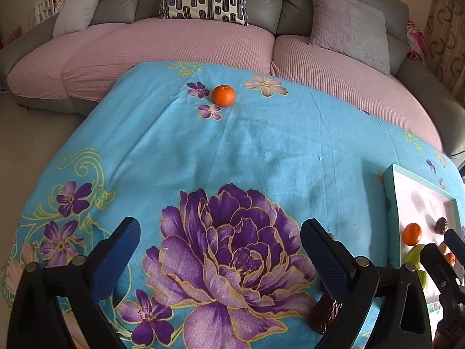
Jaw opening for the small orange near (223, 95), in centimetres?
4 centimetres.
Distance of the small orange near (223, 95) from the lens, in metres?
0.31 metres.
